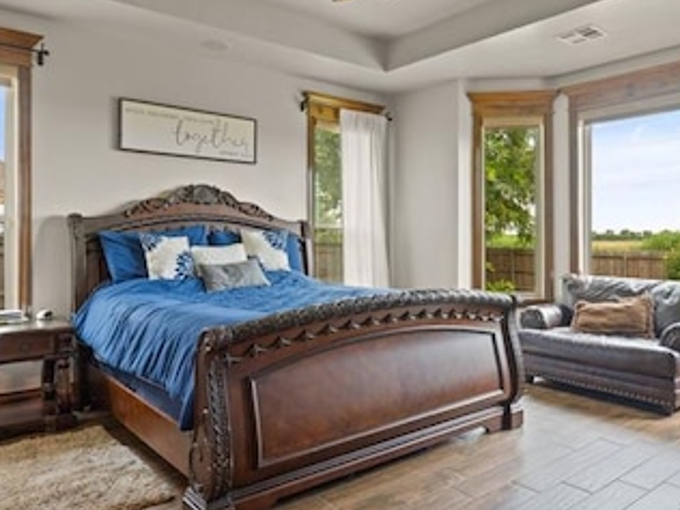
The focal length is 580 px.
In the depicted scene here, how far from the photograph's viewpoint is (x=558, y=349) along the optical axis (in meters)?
4.47

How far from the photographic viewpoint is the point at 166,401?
2.75 meters

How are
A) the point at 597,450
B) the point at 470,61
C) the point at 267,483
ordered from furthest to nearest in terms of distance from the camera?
1. the point at 470,61
2. the point at 597,450
3. the point at 267,483

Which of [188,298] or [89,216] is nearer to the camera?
[188,298]

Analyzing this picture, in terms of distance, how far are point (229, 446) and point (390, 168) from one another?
436 cm

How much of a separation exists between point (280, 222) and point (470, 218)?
1949 millimetres

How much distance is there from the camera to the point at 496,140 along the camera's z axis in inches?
232

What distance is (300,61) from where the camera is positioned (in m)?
4.98

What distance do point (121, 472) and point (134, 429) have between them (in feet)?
1.10

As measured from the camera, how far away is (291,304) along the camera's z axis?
11.3 ft

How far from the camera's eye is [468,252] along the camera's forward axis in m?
5.82

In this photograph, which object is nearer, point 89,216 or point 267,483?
point 267,483

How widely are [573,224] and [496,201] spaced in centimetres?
78

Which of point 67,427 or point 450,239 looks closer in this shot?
point 67,427

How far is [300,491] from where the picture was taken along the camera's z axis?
2.63 meters

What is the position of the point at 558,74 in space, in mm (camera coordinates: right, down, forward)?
(2078, -1727, 5510)

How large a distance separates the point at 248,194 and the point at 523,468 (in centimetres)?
322

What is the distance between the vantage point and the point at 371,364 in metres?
2.87

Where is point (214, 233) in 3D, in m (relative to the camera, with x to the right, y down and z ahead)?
(-1.03, -0.18, 4.69)

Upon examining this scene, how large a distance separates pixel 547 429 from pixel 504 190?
292 centimetres

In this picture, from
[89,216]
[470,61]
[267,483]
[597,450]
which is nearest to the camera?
[267,483]

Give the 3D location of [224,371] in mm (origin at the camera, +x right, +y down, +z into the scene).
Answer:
(-476, 477, 2382)

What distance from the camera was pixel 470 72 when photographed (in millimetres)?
5431
